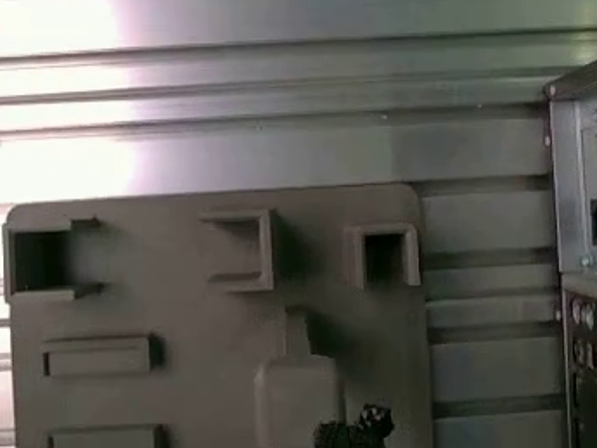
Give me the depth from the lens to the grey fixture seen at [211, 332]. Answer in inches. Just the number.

14.3

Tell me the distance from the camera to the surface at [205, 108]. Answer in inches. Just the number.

14.4

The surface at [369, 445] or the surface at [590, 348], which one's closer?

surface at [369, 445]

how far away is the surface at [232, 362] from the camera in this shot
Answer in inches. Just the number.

14.3

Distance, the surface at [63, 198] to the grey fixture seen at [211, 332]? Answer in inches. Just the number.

4.2

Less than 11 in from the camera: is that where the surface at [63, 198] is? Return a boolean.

false

